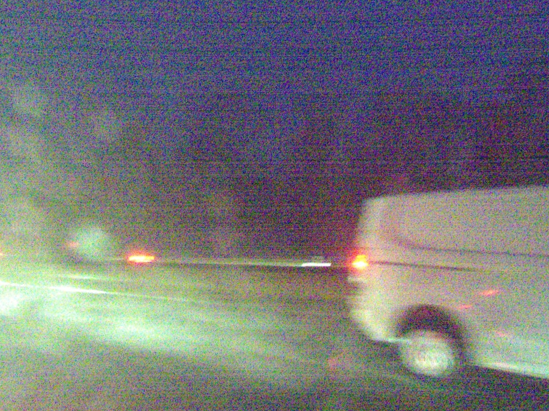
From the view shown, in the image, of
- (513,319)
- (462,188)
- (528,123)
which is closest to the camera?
(513,319)

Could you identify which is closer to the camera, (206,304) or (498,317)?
(498,317)

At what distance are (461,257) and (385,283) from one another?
2.66 ft

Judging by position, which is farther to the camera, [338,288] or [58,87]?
[338,288]

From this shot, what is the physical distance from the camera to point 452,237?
16.1ft

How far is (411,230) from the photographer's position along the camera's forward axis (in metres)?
5.17

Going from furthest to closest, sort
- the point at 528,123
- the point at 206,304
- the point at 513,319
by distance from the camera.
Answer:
1. the point at 528,123
2. the point at 206,304
3. the point at 513,319

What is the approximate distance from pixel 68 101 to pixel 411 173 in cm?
402

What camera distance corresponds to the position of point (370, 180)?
18.0 ft

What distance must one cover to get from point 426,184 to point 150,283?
30.9 feet

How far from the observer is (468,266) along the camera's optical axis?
4.75 meters

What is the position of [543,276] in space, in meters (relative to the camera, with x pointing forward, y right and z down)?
(4.39, 2.34, 0.61)

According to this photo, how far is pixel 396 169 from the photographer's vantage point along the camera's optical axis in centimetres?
533

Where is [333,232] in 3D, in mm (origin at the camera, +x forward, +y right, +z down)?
(5765, 683, 312)

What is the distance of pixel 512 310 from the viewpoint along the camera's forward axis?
4.47 meters

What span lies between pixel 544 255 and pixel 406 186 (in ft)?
4.69

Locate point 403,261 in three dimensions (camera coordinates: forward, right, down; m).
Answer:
(5.16, 1.33, 0.56)

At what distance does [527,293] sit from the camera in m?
4.42

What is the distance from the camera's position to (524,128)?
160 feet

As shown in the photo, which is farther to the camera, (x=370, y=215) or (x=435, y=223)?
(x=370, y=215)

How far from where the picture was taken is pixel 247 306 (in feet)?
34.7

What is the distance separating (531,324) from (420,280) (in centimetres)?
103

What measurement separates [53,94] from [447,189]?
4222mm
